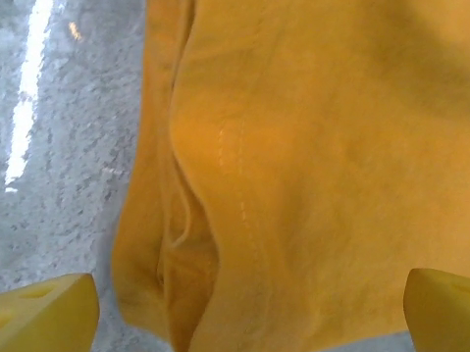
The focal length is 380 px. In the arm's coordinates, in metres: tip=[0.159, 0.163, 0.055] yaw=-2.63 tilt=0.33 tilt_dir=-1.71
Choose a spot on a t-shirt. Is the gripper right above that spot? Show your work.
T-shirt: at (353, 104)
Where the gripper would land: (235, 249)
Error right in the picture: about 0.044 m
Error up in the picture: about 0.042 m
Picture right, in the arm's axes = (cos(yaw), sin(yaw)) = (cos(-2.63), sin(-2.63)) = (-0.872, -0.490)
Picture up, in the arm's axes = (-sin(yaw), cos(yaw)) = (0.490, -0.872)
Move = error right * picture right + error up * picture up = 0.044 * (-0.872, -0.490) + 0.042 * (0.490, -0.872) = (-0.018, -0.058) m
Target = tip + move = (0.159, 0.163) + (-0.018, -0.058) = (0.141, 0.105) m
Length of the move = sqrt((-0.018)^2 + (-0.058)^2) = 0.061 m
Lined up (within 0.02 m)? 0.061 >= 0.02, so no
